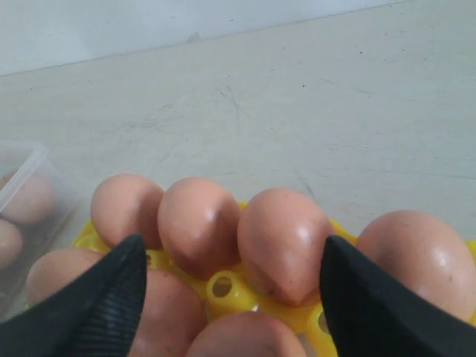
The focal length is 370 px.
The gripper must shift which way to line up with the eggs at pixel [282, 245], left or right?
I'd say right.
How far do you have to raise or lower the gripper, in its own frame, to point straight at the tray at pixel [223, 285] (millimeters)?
It's 37 mm down in the gripper's frame.
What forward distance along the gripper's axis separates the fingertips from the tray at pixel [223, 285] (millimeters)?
Roughly 33 mm.
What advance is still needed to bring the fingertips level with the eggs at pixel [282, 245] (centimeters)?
Around 2.2 cm to go.
